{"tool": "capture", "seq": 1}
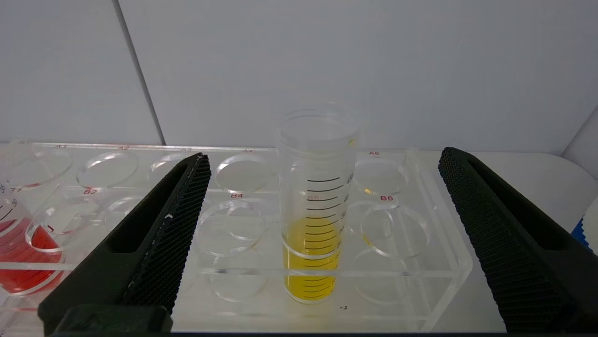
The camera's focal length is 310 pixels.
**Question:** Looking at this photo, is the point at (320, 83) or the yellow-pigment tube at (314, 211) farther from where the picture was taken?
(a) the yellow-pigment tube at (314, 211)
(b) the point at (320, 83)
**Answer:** b

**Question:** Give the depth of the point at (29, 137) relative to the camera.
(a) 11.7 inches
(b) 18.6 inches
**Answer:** a

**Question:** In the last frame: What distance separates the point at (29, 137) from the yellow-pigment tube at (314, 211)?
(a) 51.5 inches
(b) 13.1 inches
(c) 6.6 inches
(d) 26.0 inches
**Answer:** b

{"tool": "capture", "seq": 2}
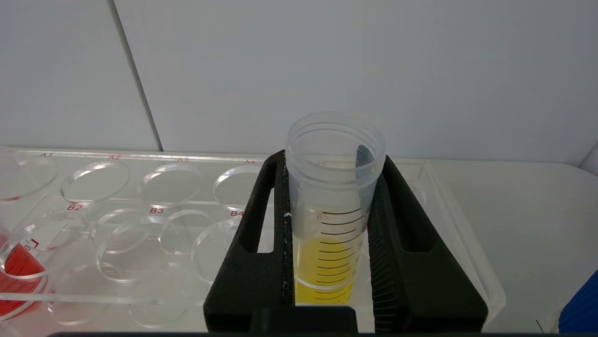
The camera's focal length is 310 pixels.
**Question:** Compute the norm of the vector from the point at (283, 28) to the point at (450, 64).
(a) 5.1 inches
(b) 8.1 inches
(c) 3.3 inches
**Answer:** a

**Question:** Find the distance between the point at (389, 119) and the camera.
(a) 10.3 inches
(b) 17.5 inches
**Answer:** a

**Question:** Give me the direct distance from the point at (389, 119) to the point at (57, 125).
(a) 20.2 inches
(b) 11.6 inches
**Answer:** b

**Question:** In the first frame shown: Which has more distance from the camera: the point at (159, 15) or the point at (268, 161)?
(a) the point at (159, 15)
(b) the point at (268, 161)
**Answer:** b

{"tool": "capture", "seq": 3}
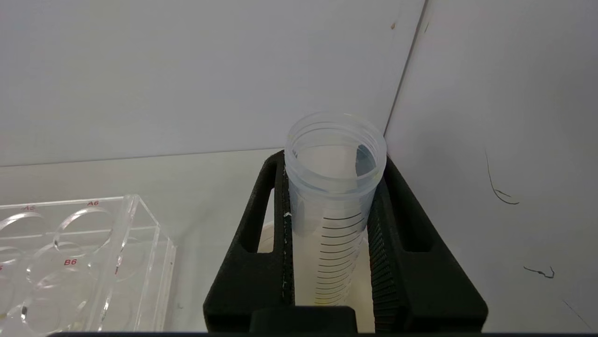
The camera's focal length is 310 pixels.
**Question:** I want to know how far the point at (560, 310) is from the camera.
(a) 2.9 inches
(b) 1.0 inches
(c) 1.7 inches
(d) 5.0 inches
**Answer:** d

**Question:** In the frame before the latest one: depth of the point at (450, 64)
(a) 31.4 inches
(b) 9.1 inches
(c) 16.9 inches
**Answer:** b

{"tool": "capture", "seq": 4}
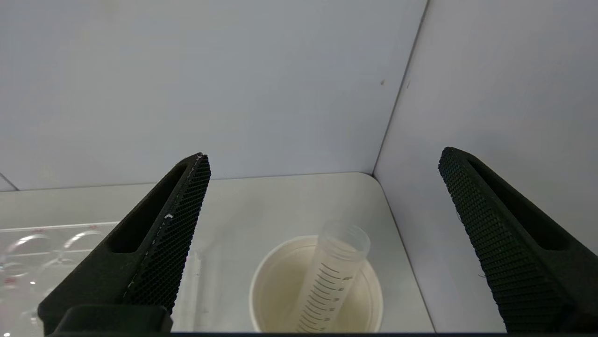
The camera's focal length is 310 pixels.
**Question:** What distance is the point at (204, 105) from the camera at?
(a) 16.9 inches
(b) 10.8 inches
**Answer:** b

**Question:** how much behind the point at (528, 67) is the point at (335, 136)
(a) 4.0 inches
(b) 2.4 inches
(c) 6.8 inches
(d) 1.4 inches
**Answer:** c

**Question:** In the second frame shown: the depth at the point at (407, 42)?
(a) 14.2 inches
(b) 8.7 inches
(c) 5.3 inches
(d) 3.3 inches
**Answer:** b

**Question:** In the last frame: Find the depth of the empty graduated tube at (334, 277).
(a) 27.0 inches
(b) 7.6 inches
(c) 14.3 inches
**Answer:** b

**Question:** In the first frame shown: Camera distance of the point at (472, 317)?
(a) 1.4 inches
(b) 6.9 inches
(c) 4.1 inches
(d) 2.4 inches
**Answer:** b

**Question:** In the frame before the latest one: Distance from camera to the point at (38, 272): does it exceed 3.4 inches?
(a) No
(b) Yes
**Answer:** b

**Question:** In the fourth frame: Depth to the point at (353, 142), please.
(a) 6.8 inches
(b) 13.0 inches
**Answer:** b

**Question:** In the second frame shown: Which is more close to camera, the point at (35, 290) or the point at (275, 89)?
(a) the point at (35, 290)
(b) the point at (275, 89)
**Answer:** a

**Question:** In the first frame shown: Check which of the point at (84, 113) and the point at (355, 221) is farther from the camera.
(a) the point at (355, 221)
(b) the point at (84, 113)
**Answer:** b

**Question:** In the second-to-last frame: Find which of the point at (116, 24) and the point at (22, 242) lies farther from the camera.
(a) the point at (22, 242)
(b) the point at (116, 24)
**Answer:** b

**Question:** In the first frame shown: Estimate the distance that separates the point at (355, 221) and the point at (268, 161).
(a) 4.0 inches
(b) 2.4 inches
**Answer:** a

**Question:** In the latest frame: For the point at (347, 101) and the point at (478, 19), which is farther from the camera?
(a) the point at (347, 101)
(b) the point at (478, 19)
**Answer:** a

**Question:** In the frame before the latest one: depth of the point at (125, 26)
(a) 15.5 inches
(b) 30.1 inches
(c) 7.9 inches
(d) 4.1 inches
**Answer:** c

